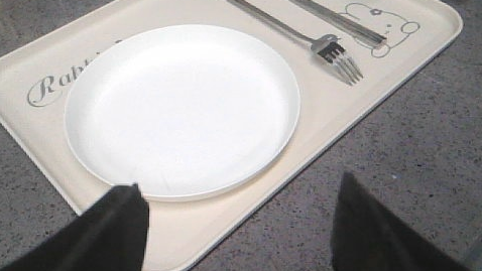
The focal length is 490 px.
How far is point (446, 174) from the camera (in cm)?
36.0
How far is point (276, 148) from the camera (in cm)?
36.7
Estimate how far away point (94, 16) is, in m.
0.484
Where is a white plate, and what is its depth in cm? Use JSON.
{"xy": [183, 110], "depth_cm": 40.3}
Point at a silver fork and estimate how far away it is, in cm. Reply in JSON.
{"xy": [324, 46], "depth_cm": 43.7}
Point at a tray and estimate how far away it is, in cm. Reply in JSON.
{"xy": [23, 87], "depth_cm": 42.9}
